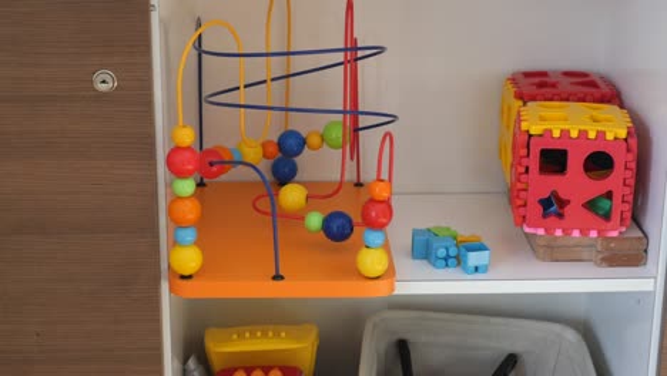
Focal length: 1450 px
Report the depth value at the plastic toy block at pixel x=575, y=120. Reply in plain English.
The distance between the lens and the plastic toy block at pixel x=575, y=120 is 1.78 m.

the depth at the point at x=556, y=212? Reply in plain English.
The point at x=556, y=212 lies at roughly 1.79 m from the camera.

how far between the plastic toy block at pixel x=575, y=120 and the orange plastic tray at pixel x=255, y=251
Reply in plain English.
As the crow flies, the plastic toy block at pixel x=575, y=120 to the orange plastic tray at pixel x=255, y=251 is 0.42 m.

